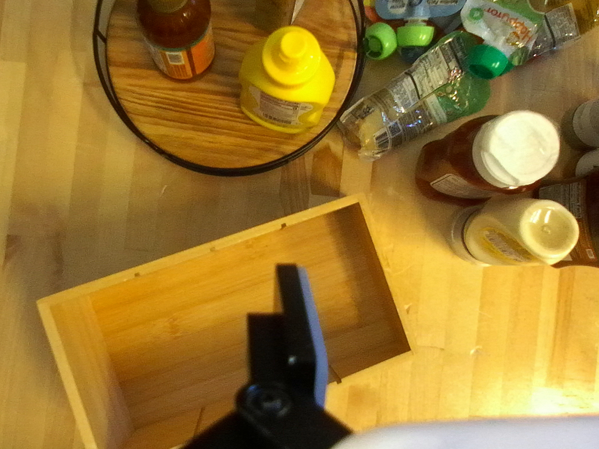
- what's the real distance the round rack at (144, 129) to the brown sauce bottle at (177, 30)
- 13.2cm
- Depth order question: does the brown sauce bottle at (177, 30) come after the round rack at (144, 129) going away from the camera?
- no
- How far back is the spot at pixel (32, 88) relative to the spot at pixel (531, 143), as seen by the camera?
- 11.7cm
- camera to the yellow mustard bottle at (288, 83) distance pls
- 42.0cm
